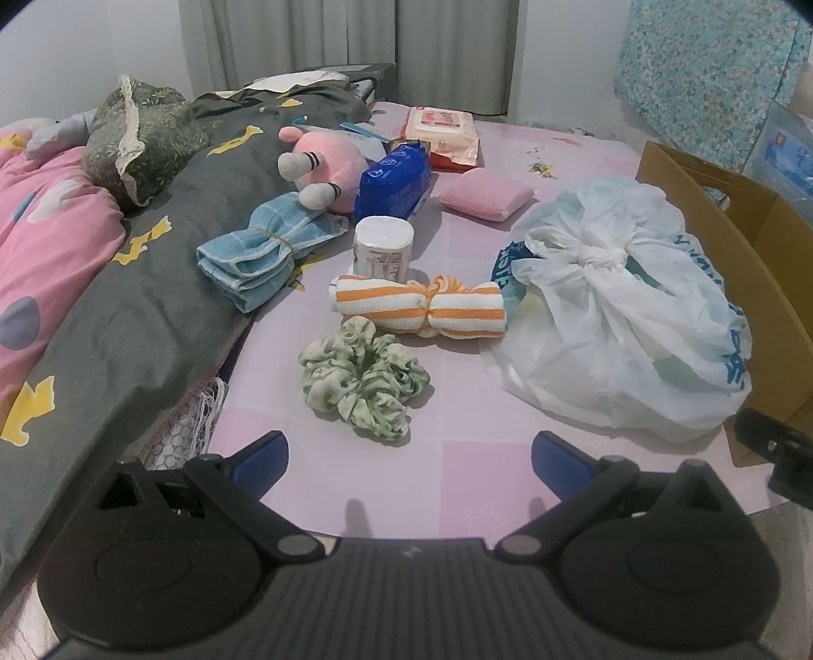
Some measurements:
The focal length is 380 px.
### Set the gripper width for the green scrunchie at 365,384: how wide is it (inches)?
3

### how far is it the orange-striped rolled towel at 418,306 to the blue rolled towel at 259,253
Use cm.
13

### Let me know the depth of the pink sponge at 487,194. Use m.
0.41

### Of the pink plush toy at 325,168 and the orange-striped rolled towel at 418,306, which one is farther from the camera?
pink plush toy

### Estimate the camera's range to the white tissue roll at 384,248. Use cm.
27

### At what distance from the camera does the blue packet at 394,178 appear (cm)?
30

